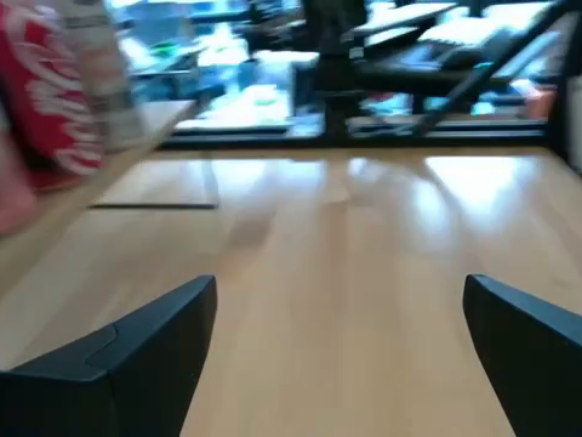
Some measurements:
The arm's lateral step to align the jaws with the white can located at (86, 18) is 16.5 cm left.
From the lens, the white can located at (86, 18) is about 28.1 cm away.
